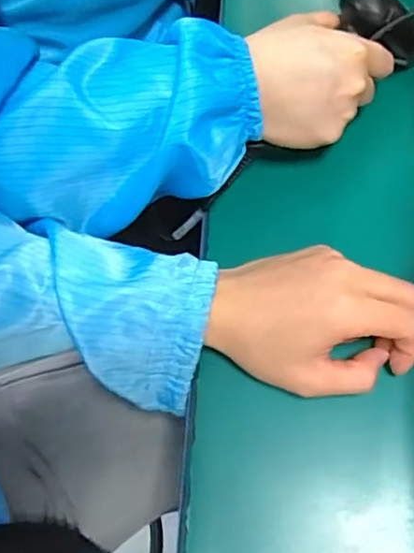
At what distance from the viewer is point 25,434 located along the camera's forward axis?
458 millimetres

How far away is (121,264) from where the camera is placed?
363mm

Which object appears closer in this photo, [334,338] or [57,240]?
[334,338]

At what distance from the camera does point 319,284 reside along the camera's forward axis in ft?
1.10

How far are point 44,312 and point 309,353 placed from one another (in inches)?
6.01

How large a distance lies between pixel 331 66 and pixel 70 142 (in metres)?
0.17

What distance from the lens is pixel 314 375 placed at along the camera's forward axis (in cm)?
34.2

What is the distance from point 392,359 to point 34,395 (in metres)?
0.28

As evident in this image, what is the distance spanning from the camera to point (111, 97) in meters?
0.36

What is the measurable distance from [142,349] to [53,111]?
14.7 centimetres

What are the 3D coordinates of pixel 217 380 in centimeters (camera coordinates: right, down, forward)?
(0.9, 6.4, 37.5)

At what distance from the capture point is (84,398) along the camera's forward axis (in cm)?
47.6

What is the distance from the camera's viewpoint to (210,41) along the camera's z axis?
1.114 ft

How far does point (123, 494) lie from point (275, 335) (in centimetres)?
21.7

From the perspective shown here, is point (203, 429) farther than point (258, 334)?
Yes

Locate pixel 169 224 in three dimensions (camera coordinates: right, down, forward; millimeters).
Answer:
(-24, -39, 444)

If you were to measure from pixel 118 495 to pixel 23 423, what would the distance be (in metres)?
0.09

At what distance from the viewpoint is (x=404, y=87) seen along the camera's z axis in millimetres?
440

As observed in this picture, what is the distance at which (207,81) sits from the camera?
13.28 inches

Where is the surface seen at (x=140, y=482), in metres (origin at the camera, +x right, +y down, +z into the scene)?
(-0.047, 0.157, 0.476)
